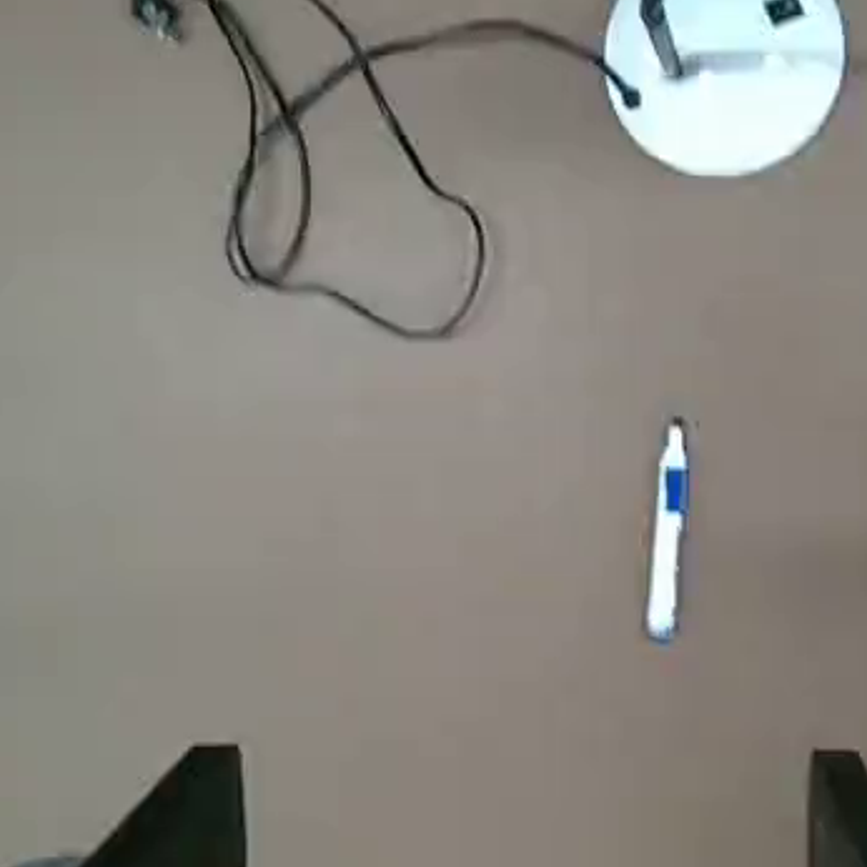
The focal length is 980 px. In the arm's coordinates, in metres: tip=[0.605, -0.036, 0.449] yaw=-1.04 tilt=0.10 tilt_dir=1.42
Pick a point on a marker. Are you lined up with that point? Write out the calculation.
Marker: pixel (675, 459)
Spot straight below the gripper: (636, 484)
Error right in the picture ≈ 0.023 m
Error up in the picture ≈ 0.015 m
Picture right, in the arm's axes = (cos(yaw), sin(yaw)) = (cos(-1.04), sin(-1.04)) = (0.506, -0.862)
Picture up, in the arm's axes = (-sin(yaw), cos(yaw)) = (0.862, 0.506)
Move = error right × picture right + error up × picture up = 0.023 × (0.506, -0.862) + 0.015 × (0.862, 0.506) = (0.025, -0.012) m
New position = tip + move = (0.605, -0.036) + (0.025, -0.012) = (0.630, -0.048) m
Length of the move = √(0.025² + (-0.012)²) = 0.028 m
Lined up (within 0.02 m)? 0.028 ≥ 0.02, so no
